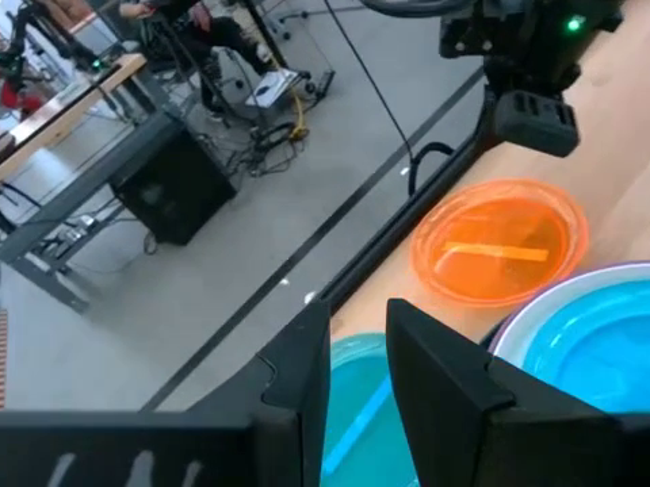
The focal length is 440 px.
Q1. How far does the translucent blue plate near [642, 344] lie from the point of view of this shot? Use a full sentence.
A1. Measured from the camera, the translucent blue plate near [642, 344] is 0.28 m away.

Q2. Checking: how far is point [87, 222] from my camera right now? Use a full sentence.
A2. From the viewpoint of this photo, point [87, 222] is 2.63 m away.

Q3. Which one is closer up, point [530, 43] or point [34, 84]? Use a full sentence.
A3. Depth-wise, of point [530, 43] and point [34, 84], the nearer is point [530, 43].

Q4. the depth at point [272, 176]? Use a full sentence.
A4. The distance between the lens and point [272, 176] is 2.61 m.

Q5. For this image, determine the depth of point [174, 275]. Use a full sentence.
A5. The depth of point [174, 275] is 2.38 m.

